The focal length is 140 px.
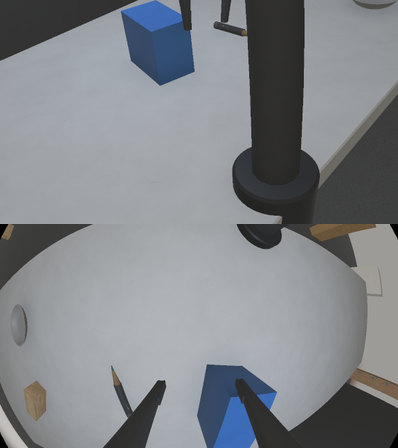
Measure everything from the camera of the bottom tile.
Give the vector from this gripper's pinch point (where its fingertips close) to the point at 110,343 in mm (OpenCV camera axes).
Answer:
(-128, -35, 40)

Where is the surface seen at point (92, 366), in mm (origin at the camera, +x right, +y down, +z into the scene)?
(-168, 48, 166)

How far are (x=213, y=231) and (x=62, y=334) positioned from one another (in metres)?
0.293

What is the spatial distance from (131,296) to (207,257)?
120 mm

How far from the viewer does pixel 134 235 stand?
0.148m

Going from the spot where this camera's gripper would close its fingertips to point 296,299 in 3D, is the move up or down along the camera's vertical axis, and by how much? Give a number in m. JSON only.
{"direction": "up", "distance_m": 0.119}

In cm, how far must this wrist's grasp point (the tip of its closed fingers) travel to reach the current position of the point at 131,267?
17.2

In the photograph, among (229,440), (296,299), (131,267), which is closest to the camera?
(229,440)

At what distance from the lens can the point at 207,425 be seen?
159mm

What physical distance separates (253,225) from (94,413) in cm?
43.2

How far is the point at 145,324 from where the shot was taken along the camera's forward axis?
0.175 metres

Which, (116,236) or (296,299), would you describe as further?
(296,299)

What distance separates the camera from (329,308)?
0.839 feet

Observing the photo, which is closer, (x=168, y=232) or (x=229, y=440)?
(x=229, y=440)

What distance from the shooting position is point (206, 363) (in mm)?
202

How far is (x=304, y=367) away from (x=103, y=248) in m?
0.463

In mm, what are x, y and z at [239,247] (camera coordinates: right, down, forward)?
(64, -140, 182)

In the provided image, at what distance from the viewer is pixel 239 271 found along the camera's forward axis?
0.619ft

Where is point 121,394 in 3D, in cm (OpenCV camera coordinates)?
(-11.5, 8.7, 17.1)

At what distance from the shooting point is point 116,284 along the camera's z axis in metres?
0.157

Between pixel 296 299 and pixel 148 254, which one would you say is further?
pixel 296 299

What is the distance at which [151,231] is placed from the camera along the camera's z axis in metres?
0.151

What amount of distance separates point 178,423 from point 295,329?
288 millimetres

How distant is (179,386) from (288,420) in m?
0.356

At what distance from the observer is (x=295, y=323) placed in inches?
9.01

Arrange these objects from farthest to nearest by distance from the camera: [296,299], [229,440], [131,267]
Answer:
[296,299], [131,267], [229,440]

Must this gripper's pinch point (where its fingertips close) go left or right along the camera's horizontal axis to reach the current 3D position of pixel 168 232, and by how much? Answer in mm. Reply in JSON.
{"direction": "left", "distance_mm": 46}
